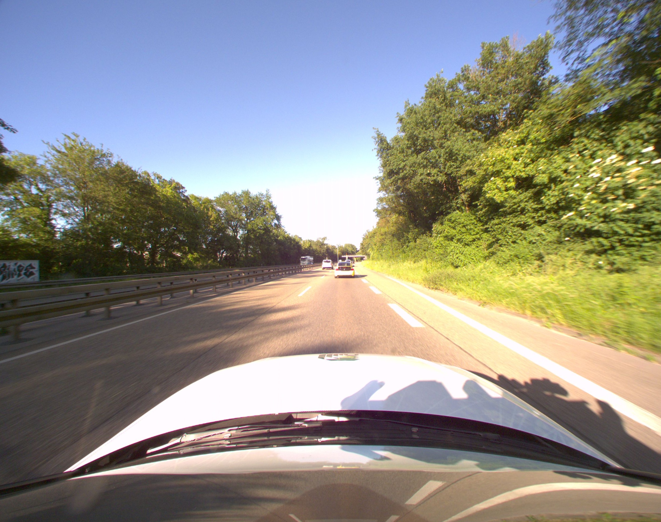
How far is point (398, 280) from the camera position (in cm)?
1863

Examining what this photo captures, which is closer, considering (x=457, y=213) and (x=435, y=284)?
(x=435, y=284)

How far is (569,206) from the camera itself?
11.0m

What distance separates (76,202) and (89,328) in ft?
80.2

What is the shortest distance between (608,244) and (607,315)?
17.6 feet

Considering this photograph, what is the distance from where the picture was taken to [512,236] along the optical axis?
13.0 meters

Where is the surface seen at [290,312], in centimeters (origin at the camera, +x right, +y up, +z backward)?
(-133, -156, -731)

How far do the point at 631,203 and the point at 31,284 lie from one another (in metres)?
30.4

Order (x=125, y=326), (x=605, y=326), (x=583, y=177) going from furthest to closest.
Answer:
(x=583, y=177), (x=125, y=326), (x=605, y=326)

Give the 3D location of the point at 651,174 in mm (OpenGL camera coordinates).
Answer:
(9834, 2608, -7675)

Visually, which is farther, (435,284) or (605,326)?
(435,284)

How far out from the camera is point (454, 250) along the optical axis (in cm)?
1868

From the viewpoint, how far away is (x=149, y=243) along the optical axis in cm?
2695

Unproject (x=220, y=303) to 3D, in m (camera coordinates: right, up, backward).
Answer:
(-4.17, -1.58, -8.96)

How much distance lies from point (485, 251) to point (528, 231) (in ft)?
11.6

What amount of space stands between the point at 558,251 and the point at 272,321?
440 inches

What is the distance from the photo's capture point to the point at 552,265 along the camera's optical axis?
1011 cm

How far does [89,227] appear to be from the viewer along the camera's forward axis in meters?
22.8

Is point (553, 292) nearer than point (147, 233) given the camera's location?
Yes

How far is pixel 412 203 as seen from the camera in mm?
24752

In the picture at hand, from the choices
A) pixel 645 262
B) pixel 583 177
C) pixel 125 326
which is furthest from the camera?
pixel 583 177

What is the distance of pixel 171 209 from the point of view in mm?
32867

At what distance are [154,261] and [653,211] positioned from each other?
131ft
